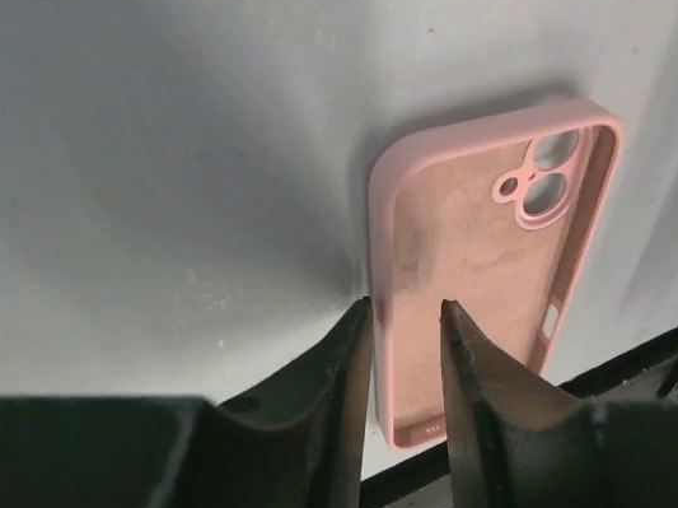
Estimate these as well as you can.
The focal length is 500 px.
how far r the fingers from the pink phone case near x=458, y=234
Around 0.029 m to the pink phone case near x=458, y=234.

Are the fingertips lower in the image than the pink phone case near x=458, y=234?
Yes.

